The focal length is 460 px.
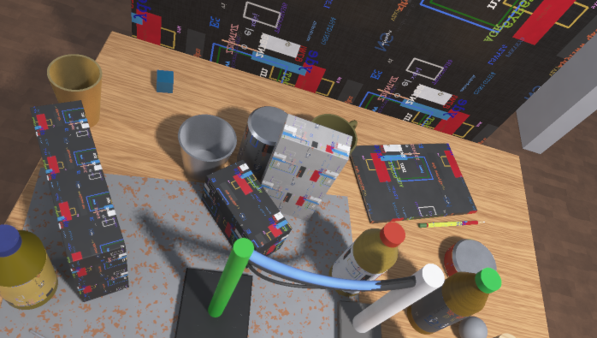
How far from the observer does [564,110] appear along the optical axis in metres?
1.880

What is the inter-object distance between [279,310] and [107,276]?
9.32 inches

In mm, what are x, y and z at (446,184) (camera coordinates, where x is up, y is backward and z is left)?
(-29, -868, -281)

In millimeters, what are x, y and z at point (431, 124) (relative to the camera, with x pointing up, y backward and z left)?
(110, -1136, -329)

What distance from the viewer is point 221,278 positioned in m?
0.514

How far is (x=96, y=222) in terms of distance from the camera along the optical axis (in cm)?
51.6

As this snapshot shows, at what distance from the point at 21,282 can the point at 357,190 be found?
51.3 centimetres

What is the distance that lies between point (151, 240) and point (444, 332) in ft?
1.533

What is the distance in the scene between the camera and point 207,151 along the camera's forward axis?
77.0 centimetres

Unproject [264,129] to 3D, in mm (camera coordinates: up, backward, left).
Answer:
(58, -692, 50)

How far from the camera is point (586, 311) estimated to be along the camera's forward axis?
1.711 meters

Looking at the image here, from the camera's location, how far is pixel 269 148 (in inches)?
27.23

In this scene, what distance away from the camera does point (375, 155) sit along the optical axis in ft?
2.812

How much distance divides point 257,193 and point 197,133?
15.3cm

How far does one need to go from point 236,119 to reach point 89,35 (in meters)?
1.214

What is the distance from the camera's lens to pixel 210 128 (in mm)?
736

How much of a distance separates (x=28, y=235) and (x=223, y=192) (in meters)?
0.237

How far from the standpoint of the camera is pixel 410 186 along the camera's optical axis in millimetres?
842
